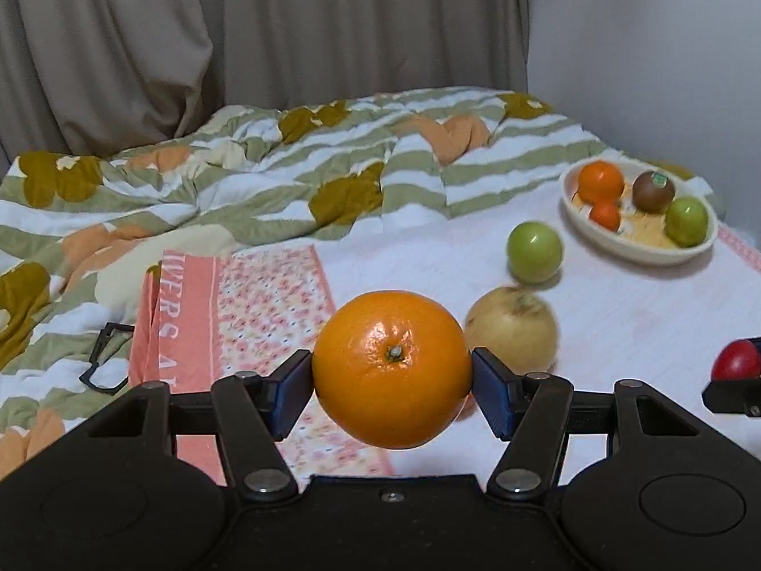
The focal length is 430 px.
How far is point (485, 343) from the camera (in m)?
0.278
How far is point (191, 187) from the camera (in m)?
0.889
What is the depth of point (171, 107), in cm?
117.6
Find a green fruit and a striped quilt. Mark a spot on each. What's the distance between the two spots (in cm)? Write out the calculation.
Green fruit: pixel (533, 248), depth ≈ 35.8 cm
Striped quilt: pixel (76, 230), depth ≈ 75.7 cm
Gap across the image ≈ 82.9 cm
Depth gap = 75.7 - 35.8 = 39.9 cm
Straight-line distance = √(gap across the image² + depth gap²) = √(82.9² + 39.9²) = 92.0 cm
